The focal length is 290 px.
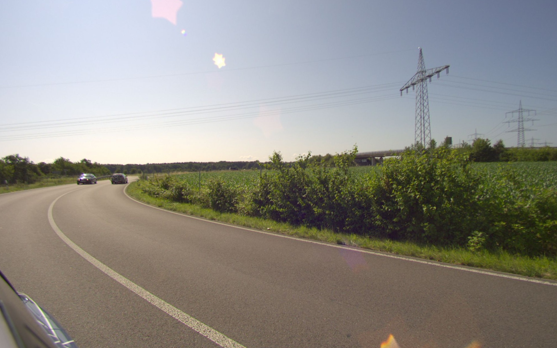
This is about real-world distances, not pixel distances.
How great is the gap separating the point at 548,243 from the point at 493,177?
153 cm

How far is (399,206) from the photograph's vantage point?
7.35 metres

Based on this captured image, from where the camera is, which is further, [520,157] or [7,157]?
[520,157]

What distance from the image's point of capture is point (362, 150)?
28.4 ft

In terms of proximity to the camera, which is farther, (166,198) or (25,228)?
(166,198)

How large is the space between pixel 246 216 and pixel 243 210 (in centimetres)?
28

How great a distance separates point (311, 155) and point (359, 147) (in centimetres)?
184

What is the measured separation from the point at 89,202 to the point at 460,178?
746 inches

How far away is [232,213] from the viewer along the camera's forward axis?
12229mm

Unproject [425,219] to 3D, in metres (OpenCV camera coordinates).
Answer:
(3.55, 1.07, 7.06)

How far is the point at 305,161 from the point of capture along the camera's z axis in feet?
31.7

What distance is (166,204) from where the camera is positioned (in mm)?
15425

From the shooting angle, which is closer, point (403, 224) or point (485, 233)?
point (485, 233)

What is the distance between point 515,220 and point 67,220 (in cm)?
1304

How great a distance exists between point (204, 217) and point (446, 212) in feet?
27.3

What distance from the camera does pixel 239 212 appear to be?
12032 millimetres

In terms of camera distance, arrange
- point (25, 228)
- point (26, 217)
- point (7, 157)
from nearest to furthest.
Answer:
point (25, 228) < point (26, 217) < point (7, 157)

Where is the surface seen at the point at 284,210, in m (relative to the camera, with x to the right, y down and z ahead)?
(0.19, 1.15, 9.49)

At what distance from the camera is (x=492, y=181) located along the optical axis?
21.0 ft

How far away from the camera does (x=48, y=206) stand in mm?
14851

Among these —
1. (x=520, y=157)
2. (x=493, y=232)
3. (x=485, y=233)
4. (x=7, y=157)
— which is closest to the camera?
(x=485, y=233)

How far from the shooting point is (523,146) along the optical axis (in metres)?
80.8

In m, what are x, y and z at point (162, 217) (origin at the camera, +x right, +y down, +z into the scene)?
(-4.62, 1.68, 11.50)
